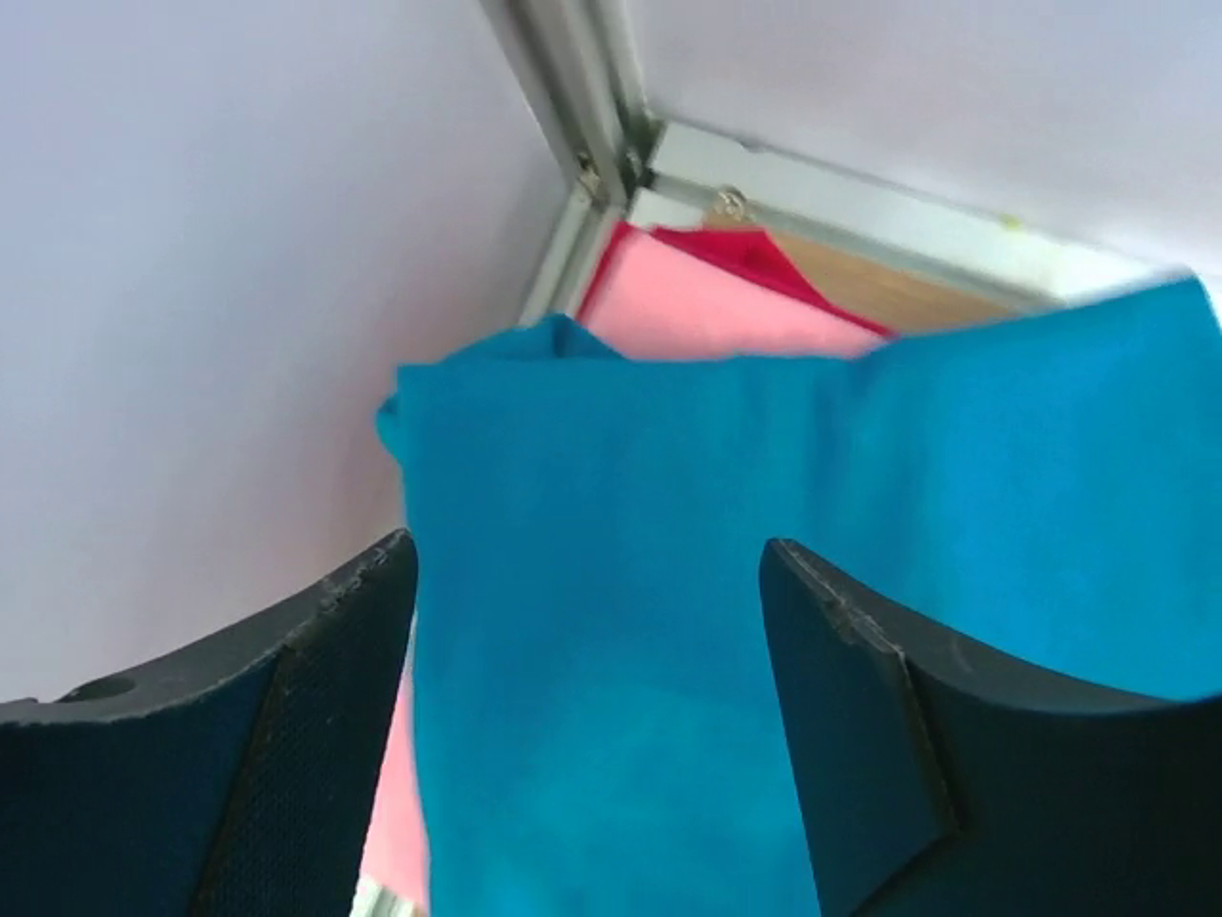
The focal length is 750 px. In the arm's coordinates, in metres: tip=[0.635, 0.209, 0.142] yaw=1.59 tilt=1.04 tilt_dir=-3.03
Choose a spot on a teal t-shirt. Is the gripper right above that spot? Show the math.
Teal t-shirt: at (611, 574)
Where the gripper would land: (621, 559)
Gap right in the image ≈ -0.002 m
Gap up in the image ≈ -0.004 m
Image right, in the arm's axes = (cos(yaw), sin(yaw)) = (cos(1.59), sin(1.59)) = (-0.019, 1.000)
Image up, in the arm's axes = (-sin(yaw), cos(yaw)) = (-1.000, -0.019)
Move = gap right × image right + gap up × image up = -0.002 × (-0.019, 1.000) + (-0.004) × (-1.000, -0.019) = (0.004, -0.002) m
Goal = tip + move = (0.635, 0.209) + (0.004, -0.002) = (0.639, 0.207) m
Distance to move = √(0.004² + (-0.002)²) = 0.004 m
Lined up (within 0.02 m)? 0.004 < 0.02, so yes
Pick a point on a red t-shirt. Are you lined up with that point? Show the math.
Red t-shirt: at (751, 256)
Where the gripper would land: (621, 559)
Gap right in the image ≈ 0.037 m
Gap up in the image ≈ 0.098 m
Image right, in the arm's axes = (cos(yaw), sin(yaw)) = (cos(1.59), sin(1.59)) = (-0.019, 1.000)
Image up, in the arm's axes = (-sin(yaw), cos(yaw)) = (-1.000, -0.019)
Move = gap right × image right + gap up × image up = 0.037 × (-0.019, 1.000) + 0.098 × (-1.000, -0.019) = (-0.099, 0.035) m
Goal = tip + move = (0.635, 0.209) + (-0.099, 0.035) = (0.536, 0.244) m
Distance to move = √((-0.099)² + 0.035²) = 0.105 m
Lined up (within 0.02 m)? 0.105 ≥ 0.02, so no
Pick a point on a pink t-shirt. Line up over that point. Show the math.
Pink t-shirt: at (707, 321)
Where the gripper would land: (621, 559)
Gap right in the image ≈ 0.022 m
Gap up in the image ≈ 0.070 m
Image right, in the arm's axes = (cos(yaw), sin(yaw)) = (cos(1.59), sin(1.59)) = (-0.019, 1.000)
Image up, in the arm's axes = (-sin(yaw), cos(yaw)) = (-1.000, -0.019)
Move = gap right × image right + gap up × image up = 0.022 × (-0.019, 1.000) + 0.070 × (-1.000, -0.019) = (-0.070, 0.021) m
Goal = tip + move = (0.635, 0.209) + (-0.070, 0.021) = (0.565, 0.230) m
Distance to move = √((-0.070)² + 0.021²) = 0.073 m
Lined up to begin with (within 0.02 m)? 0.073 ≥ 0.02, so no
